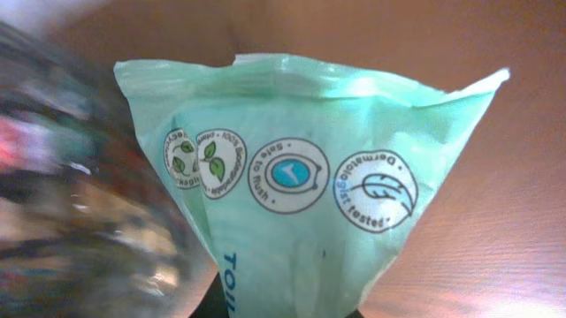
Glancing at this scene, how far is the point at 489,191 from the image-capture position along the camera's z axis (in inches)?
8.97

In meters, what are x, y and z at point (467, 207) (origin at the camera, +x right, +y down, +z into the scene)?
(0.153, 0.040, 0.233)

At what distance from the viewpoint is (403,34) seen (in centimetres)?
25.4

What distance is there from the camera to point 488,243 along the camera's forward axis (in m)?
0.23

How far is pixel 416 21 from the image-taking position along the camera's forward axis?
0.25m

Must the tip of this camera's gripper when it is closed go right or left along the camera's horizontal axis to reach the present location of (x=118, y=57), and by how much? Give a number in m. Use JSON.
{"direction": "left", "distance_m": 0.212}

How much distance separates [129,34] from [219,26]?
0.444ft

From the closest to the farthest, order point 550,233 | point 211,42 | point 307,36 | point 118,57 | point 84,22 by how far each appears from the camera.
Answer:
point 550,233
point 307,36
point 211,42
point 118,57
point 84,22

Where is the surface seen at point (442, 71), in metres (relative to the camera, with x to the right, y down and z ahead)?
(0.138, -0.073, 0.242)

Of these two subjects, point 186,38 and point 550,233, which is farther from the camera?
point 186,38

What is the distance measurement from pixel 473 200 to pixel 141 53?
392 millimetres

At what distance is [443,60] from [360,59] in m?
0.07

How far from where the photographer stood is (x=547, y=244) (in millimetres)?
214

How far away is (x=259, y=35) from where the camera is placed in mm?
303

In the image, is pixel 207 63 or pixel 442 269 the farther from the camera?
pixel 207 63

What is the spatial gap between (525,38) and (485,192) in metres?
0.12

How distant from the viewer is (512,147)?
0.22 meters

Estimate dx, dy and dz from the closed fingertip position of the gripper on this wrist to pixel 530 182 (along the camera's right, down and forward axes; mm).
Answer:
(193, -16, 124)

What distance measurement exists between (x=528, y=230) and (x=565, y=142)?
0.07m

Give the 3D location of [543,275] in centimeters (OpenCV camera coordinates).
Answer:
(19.8, 8.8, 21.4)

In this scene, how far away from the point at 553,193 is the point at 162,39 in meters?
0.41

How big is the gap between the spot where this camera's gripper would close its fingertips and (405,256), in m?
0.19

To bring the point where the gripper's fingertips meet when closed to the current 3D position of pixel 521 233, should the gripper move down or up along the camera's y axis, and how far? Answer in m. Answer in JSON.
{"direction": "down", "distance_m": 0.024}

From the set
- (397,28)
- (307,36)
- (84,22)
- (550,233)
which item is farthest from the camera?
(84,22)

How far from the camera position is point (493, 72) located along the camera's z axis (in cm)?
23.0

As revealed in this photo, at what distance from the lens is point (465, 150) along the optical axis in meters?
0.23

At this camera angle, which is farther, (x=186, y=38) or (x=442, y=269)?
(x=186, y=38)
